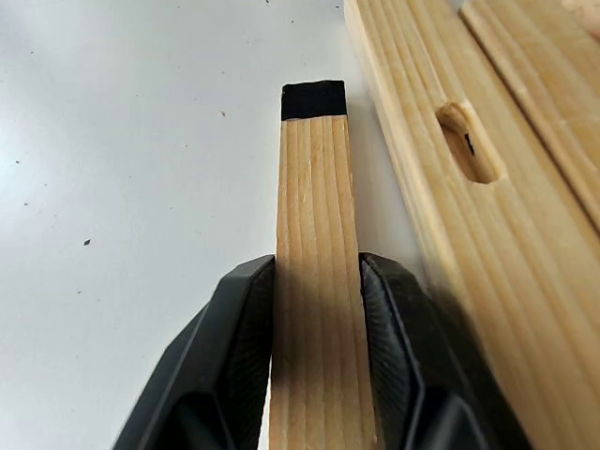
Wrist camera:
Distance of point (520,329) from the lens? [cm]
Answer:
7.0 cm.
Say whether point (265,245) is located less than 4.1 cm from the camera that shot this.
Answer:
No.
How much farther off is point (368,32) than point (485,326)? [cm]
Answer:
4.5 cm.
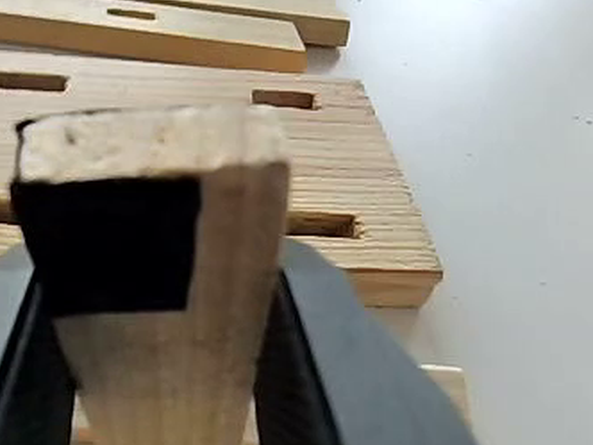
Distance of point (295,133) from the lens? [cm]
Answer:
28.1 cm.
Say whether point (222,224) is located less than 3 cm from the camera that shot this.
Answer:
No.
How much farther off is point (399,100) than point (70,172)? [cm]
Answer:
30.9 cm.
